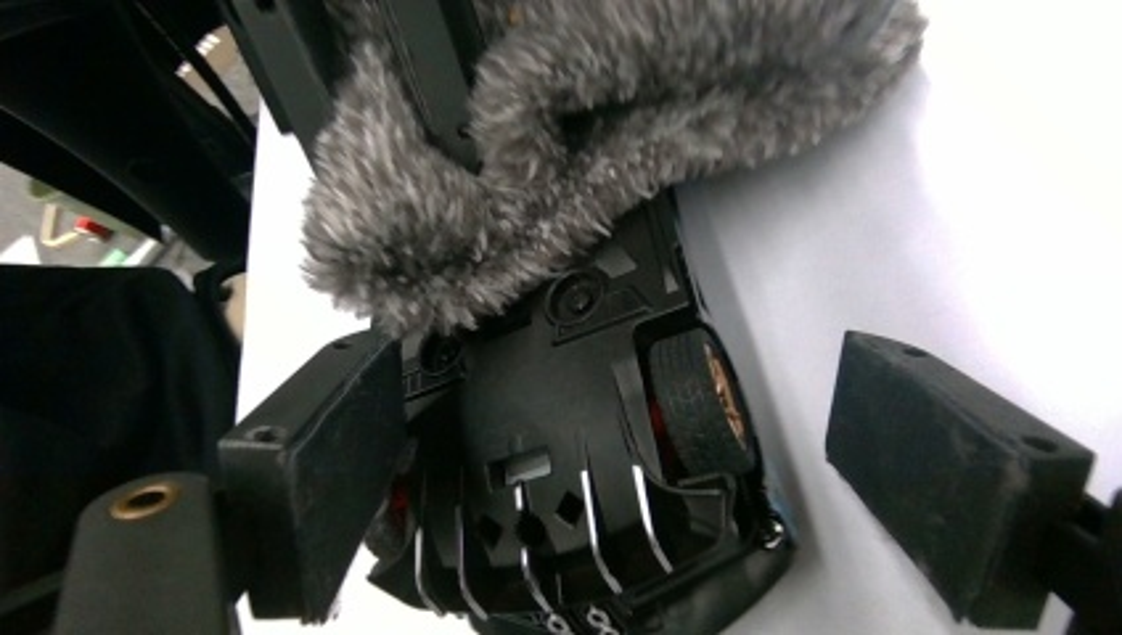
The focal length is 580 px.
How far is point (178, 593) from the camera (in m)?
0.047
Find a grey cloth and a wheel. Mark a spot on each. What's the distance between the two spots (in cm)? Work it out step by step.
Grey cloth: at (723, 80), depth: about 9.4 cm
Wheel: at (707, 422), depth: about 8.3 cm
Offset across the image: about 5.4 cm
Depth offset = 9.4 - 8.3 = 1.1 cm
Straight-line distance = sqrt(offset across the image^2 + depth offset^2) = sqrt(5.4^2 + 1.1^2) = 5.5 cm
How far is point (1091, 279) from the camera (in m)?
0.109
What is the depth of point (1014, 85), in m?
0.129
